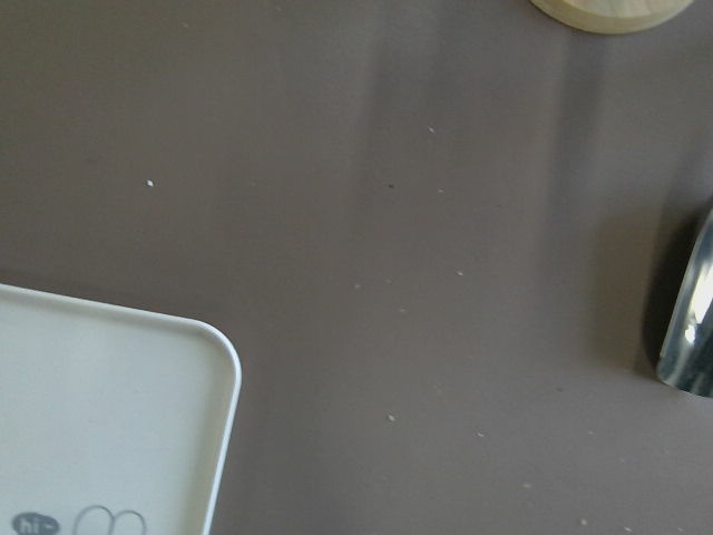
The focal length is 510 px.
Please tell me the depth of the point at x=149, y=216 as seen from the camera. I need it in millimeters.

319 mm

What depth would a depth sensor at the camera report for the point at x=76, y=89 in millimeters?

320 mm

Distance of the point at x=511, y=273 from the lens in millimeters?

324 mm

